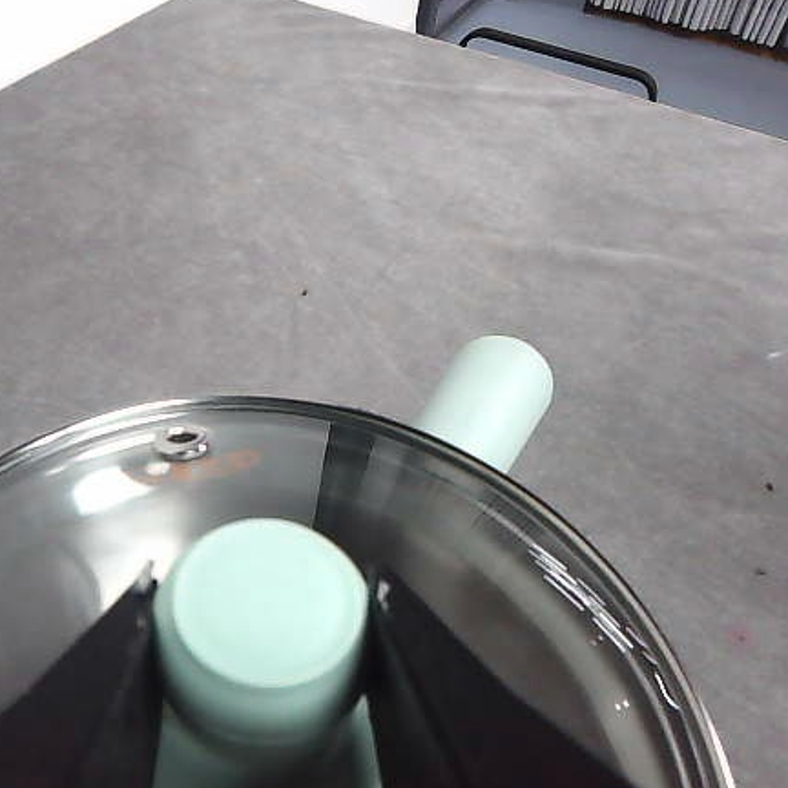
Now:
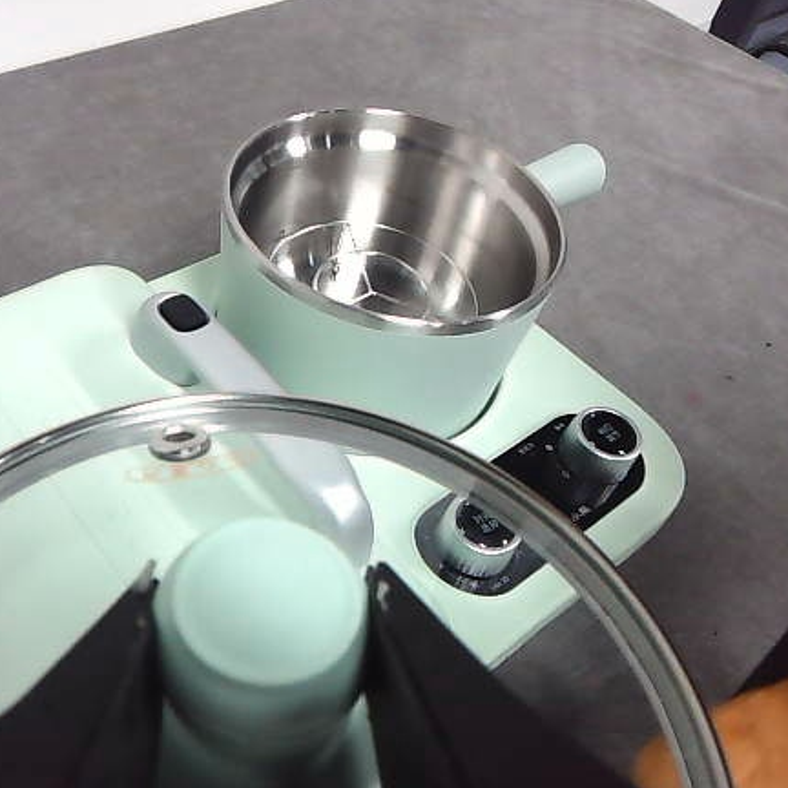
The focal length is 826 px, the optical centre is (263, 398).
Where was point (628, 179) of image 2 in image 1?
[475, 278]
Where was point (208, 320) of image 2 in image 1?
out of view
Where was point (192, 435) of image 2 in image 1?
moved
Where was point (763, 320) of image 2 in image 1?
[742, 447]
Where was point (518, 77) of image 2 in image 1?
[277, 167]
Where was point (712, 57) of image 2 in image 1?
[483, 77]
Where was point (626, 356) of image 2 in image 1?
hidden
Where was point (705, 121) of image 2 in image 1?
[517, 164]
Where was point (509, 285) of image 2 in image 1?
hidden
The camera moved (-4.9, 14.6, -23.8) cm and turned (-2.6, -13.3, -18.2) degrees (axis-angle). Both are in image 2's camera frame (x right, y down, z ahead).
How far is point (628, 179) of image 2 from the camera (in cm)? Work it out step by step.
Match in image 1: (475, 278)
Lens distortion: small
Without the rotation = (475, 278) rotated by (2.6, 13.3, 18.2) degrees = (733, 339)
Shift in y = 339 - 179 = 160 px
Pixels from centre = 339 - 398 = -59 px
Depth = (focal length * move down - pixels from centre * move ahead) / shift = (826 * 14.6 - (-59) * (-23.8)) / 160 = (12059.6 - 1404.2) / 160 = 10655.4 / 160 = 66.6 cm
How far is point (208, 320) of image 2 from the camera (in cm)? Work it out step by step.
Match in image 1: out of view, so can't triangulate
Estimated depth ≈ 33.9 cm
